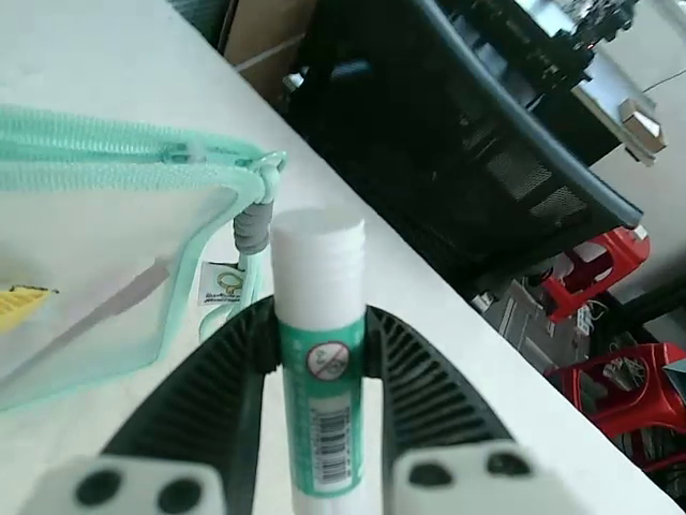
[request] the glue stick located at <319, 354> further than 6 cm from cam
[reply] yes
[request] the spot at pixel <656, 84> further than 90 cm from cam
[reply] yes
[request] the spot at pixel <642, 49> further than 110 cm from cam
[reply] yes
[request] the spot at pixel <628, 467> further than 30 cm from cam
[reply] yes
[request] the spot at pixel <229, 348> further than 5 cm from cam
[reply] yes
[request] the spot at pixel <88, 42> further than 90 cm from cam
[reply] no
